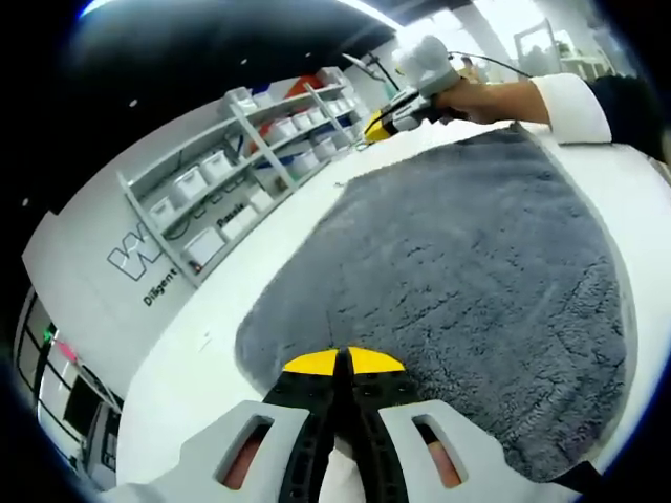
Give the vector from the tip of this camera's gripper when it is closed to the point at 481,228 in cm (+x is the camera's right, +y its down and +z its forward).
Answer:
(9.7, -6.5, 0.1)

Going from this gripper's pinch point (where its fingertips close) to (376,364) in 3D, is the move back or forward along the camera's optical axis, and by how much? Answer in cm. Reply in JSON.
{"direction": "back", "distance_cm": 3.3}

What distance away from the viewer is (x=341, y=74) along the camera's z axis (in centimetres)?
394.8

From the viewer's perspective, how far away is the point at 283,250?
412mm

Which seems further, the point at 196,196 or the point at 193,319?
the point at 196,196

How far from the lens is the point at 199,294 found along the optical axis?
2.070 ft

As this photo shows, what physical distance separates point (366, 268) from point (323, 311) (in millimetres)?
44

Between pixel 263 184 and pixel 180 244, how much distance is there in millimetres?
1375

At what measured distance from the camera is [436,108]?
22.4 centimetres

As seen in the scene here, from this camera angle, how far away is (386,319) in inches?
4.83

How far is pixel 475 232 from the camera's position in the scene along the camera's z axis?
0.13 meters

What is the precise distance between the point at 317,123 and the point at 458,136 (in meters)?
3.16

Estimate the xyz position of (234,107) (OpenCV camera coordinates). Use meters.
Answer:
(-1.216, -1.667, 1.976)

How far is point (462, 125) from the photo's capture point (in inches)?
16.32

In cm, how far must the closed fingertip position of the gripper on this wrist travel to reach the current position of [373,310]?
2.8

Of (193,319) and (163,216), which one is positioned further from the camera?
(163,216)

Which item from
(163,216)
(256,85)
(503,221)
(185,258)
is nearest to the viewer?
(503,221)

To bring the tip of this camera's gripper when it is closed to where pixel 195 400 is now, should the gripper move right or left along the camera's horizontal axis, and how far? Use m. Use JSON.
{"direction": "left", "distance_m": 0.173}

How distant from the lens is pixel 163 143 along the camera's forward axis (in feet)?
6.21

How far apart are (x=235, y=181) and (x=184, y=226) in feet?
2.93

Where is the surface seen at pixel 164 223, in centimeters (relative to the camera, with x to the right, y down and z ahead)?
(-160.7, -25.3, 157.0)

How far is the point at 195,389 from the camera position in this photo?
0.20 meters

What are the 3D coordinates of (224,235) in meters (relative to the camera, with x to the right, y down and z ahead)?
(-1.215, -0.171, 2.146)

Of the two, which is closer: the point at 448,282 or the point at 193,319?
the point at 448,282

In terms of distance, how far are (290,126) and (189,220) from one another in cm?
177.6

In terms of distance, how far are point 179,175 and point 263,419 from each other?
284.8 centimetres

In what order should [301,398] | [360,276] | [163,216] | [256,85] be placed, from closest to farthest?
[301,398] → [360,276] → [163,216] → [256,85]
